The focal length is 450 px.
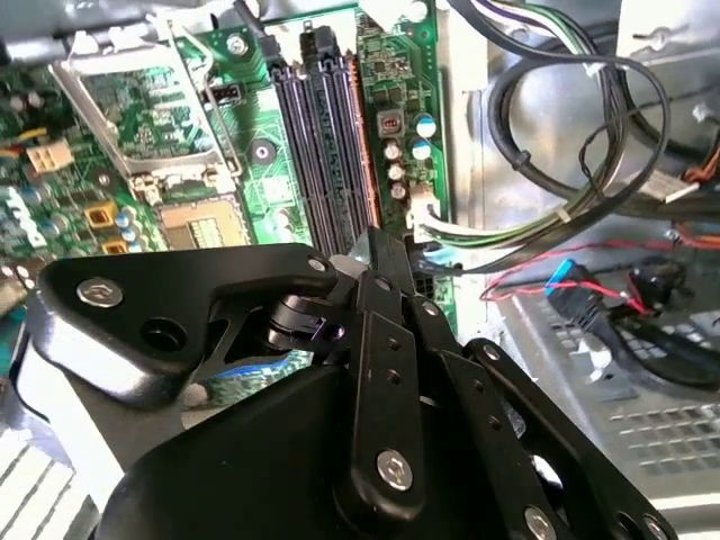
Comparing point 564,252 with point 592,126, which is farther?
point 564,252

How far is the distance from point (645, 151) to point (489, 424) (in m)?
0.192

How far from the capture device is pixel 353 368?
0.082m

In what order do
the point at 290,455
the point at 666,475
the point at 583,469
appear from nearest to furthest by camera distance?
1. the point at 290,455
2. the point at 583,469
3. the point at 666,475

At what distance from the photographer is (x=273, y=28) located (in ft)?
0.560

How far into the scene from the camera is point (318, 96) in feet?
0.614

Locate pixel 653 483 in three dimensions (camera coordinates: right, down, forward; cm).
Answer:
(9.6, 7.0, 14.4)

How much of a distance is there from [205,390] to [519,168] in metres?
0.213

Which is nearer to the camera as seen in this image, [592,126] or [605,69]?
[605,69]

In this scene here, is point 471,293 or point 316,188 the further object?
point 471,293

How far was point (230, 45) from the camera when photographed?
0.177m

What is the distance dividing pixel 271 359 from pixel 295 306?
1.5 cm

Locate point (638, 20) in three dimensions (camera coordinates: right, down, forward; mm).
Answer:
(89, -79, 139)

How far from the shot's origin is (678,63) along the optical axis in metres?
0.189

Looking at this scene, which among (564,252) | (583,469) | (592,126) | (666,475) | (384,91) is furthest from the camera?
(564,252)

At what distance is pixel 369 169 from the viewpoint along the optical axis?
0.191 m

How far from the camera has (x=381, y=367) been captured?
0.270ft

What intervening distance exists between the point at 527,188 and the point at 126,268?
197 mm

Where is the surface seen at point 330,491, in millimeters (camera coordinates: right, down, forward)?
(-4, 32, 63)

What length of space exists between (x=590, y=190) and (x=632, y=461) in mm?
94

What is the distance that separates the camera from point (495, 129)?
0.651 ft

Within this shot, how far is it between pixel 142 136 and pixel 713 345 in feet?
0.845

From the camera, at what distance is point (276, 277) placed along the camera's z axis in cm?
9.9
